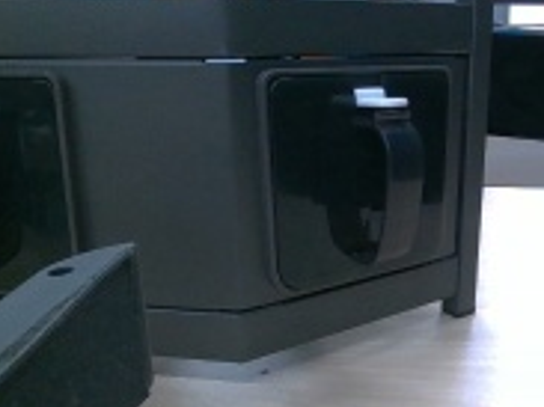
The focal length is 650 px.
**Determine whether the spot at pixel (512, 206) or the spot at pixel (221, 212) is closer to the camera.**
the spot at pixel (221, 212)

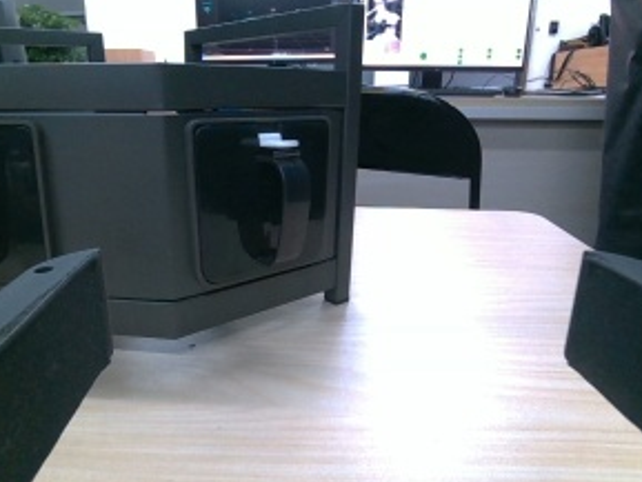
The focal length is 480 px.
**Determine whether the spot at pixel (258, 385) or the spot at pixel (143, 456) is closer to the camera.**
the spot at pixel (143, 456)

